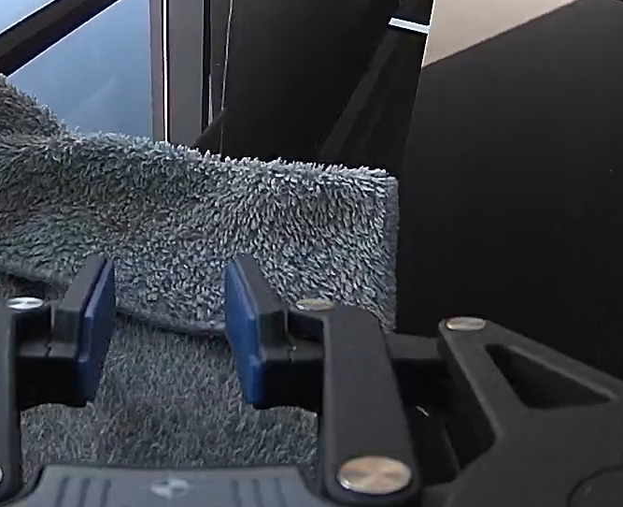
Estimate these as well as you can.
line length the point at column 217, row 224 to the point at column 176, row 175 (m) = 0.019
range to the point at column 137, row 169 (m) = 0.186
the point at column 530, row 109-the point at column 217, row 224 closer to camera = point at column 217, row 224
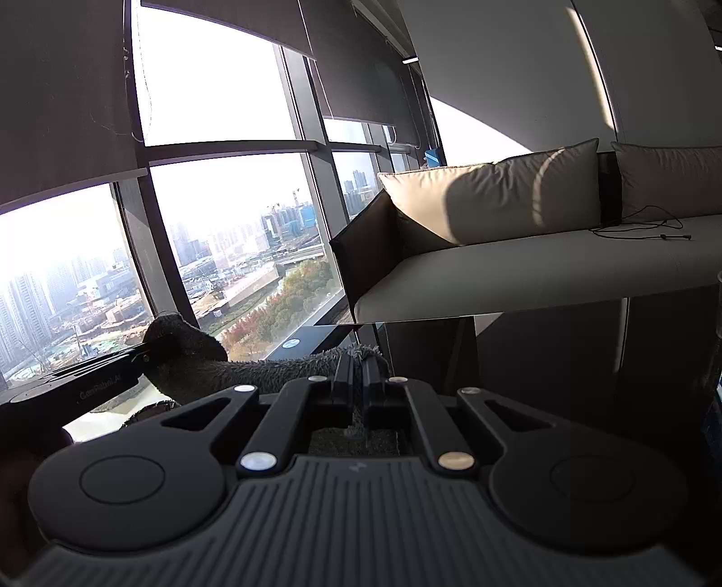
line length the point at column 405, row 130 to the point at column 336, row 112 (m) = 2.247
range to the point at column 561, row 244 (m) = 1.013
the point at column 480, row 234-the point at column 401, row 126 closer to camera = point at column 480, row 234
